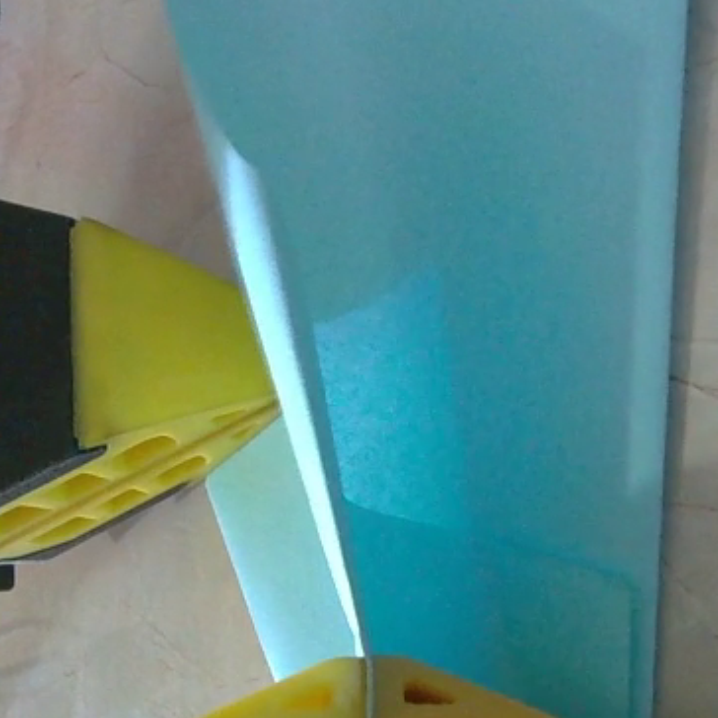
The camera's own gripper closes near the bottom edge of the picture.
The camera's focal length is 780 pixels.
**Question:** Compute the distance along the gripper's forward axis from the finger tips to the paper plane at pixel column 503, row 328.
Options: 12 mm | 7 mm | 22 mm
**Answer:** 22 mm

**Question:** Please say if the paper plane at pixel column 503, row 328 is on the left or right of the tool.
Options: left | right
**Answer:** right

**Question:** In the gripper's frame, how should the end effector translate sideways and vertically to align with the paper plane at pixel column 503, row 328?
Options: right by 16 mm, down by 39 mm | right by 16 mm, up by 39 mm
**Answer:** right by 16 mm, up by 39 mm

